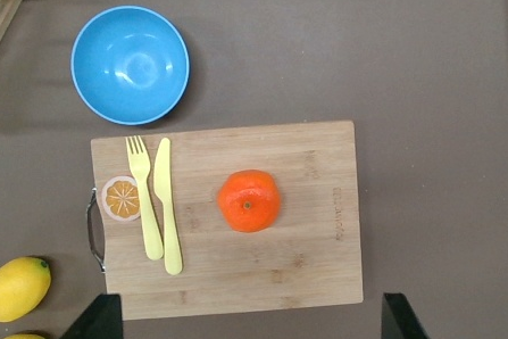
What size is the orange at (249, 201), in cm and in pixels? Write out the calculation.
Actual size ≈ 7.1 cm
Edges: (239, 172), (259, 230)
Apparent size = √((259 − 239)² + (230 − 172)²) = 61 px
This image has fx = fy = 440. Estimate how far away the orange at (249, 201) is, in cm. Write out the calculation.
Depth = focal length × actual size ÷ apparent size = 440 × 7.1 ÷ 61 = 51.2 cm
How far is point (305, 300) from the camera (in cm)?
56.8
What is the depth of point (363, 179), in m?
0.569
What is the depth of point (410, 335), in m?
0.121
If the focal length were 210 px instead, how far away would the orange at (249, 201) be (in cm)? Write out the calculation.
Depth = focal length × actual size ÷ apparent size = 210 × 7.1 ÷ 61 = 24.4 cm
